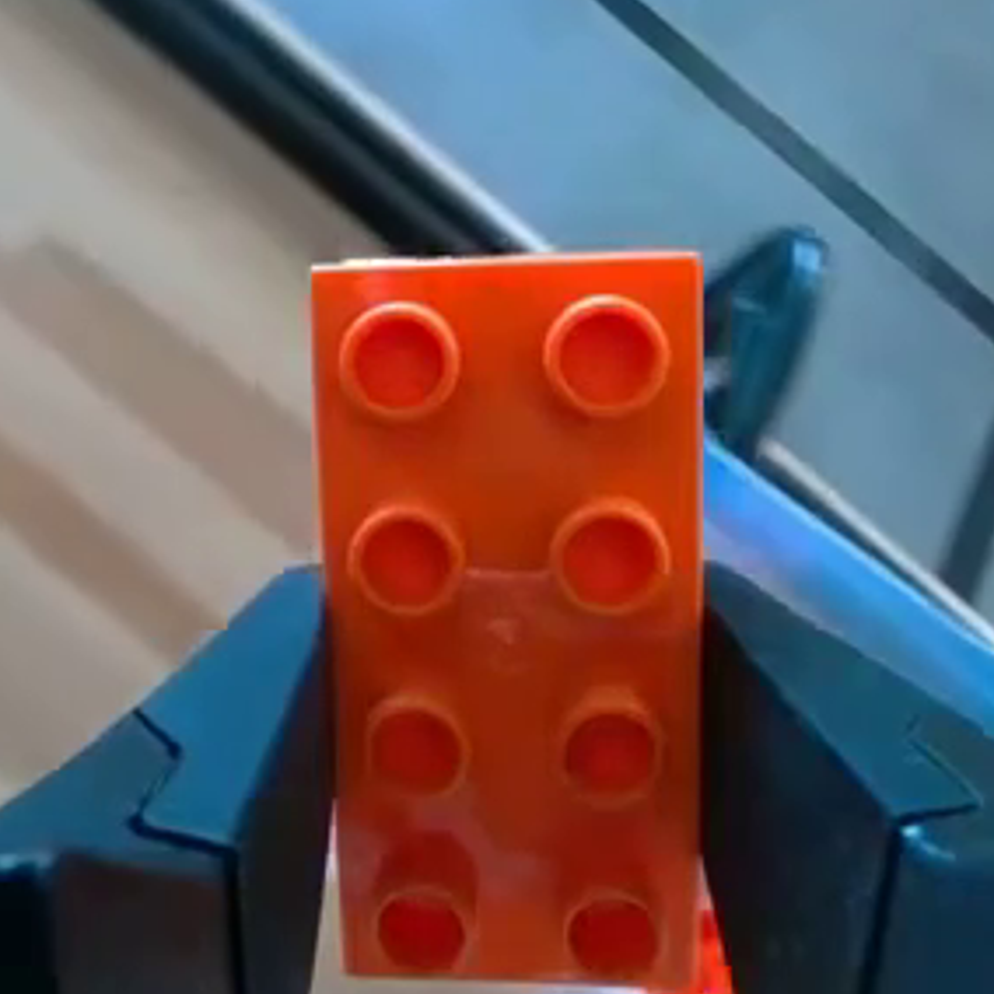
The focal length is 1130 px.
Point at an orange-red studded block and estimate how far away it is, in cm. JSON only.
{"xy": [502, 365], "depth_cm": 9.2}
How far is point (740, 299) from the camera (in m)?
0.37
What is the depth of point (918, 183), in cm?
198.3
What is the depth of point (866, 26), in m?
2.12
